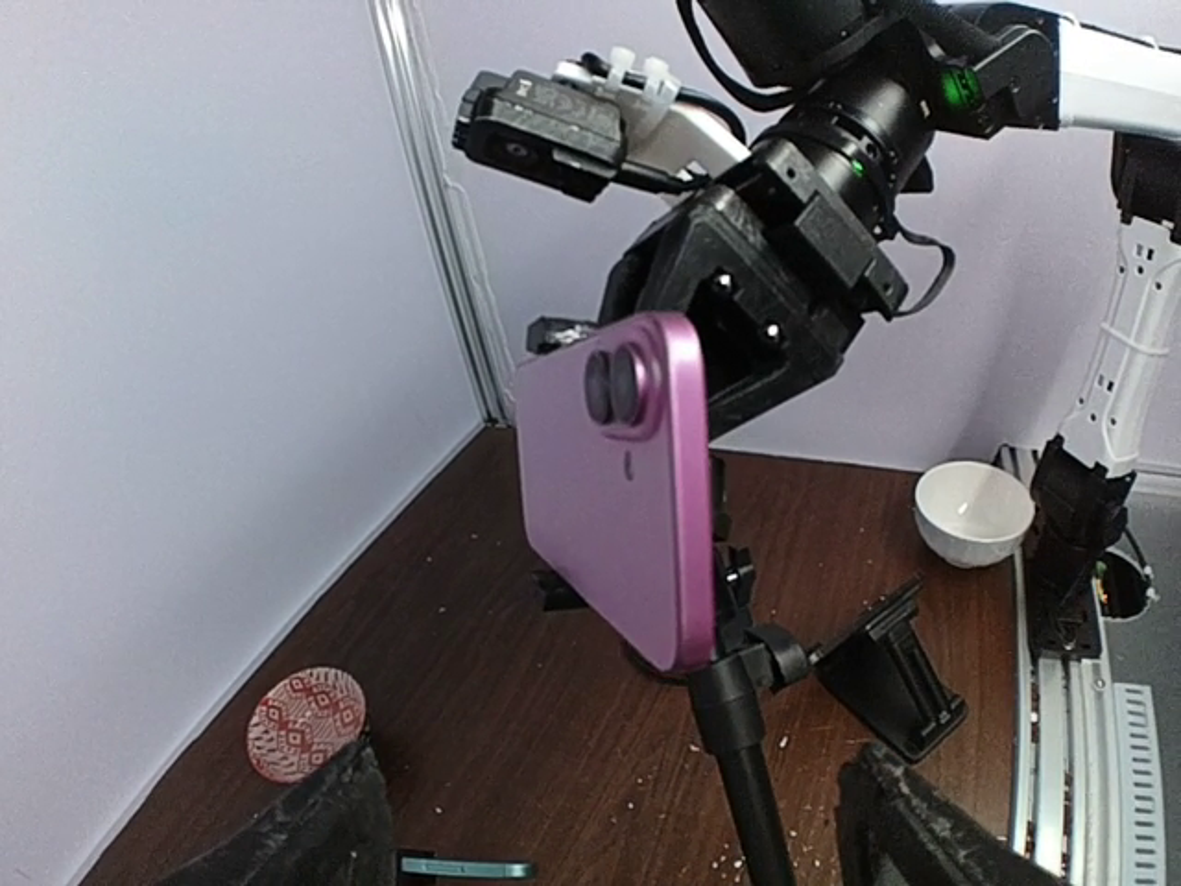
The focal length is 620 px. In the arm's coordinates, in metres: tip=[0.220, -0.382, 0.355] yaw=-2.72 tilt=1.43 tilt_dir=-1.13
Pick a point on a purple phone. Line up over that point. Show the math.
Purple phone: pixel (613, 429)
Spot straight below the gripper: below the image
Gap right in the image ≈ 0.005 m
Gap up in the image ≈ 0.060 m
Image right, in the arm's axes = (cos(yaw), sin(yaw)) = (cos(-2.72), sin(-2.72)) = (-0.912, -0.409)
Image up, in the arm's axes = (-sin(yaw), cos(yaw)) = (0.409, -0.912)
Move = gap right * image right + gap up * image up = 0.005 * (-0.912, -0.409) + 0.060 * (0.409, -0.912) = (0.020, -0.057) m
Target = tip + move = (0.220, -0.382) + (0.020, -0.057) = (0.240, -0.439) m
Length of the move = sqrt(0.020^2 + (-0.057)^2) = 0.060 m
Lined up before the move (within 0.02 m)? 0.060 >= 0.02, so no
